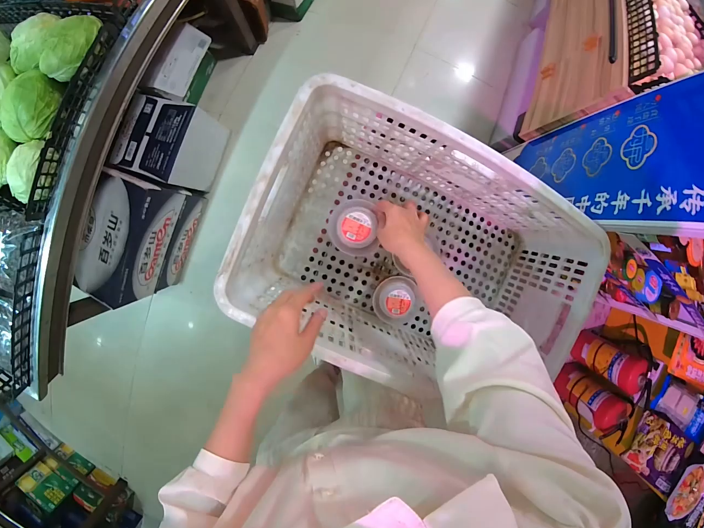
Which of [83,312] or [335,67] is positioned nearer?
[83,312]

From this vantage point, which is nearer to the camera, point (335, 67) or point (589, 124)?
point (589, 124)

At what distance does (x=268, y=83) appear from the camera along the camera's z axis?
3.826 feet

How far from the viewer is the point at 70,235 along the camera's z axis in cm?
48.7

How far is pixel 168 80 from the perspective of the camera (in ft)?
2.800

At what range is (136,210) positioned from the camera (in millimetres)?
752

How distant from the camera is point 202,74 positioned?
105.4 cm

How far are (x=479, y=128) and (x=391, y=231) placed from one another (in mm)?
1035

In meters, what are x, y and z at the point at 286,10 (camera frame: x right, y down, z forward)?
(-0.244, -1.052, 1.070)

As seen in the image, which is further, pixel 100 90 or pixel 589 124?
pixel 589 124

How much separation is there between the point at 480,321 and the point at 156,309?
1324 millimetres

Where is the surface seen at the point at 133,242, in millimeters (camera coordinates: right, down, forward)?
(-595, -66, 777)

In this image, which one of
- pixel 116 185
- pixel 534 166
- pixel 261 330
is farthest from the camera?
pixel 534 166

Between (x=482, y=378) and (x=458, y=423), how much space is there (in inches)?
2.30

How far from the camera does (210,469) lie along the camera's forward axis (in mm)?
287

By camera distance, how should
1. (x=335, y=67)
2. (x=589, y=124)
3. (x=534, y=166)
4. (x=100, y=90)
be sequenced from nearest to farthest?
(x=100, y=90)
(x=589, y=124)
(x=534, y=166)
(x=335, y=67)

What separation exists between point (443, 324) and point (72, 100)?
0.672 metres

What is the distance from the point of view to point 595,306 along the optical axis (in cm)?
109.5

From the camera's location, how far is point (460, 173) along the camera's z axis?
562 millimetres

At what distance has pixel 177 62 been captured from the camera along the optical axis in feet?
2.832

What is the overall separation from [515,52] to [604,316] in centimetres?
123.8

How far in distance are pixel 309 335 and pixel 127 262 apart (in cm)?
71.0

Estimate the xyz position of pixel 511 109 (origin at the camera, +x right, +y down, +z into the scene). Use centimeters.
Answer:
(61.4, -58.8, 107.8)
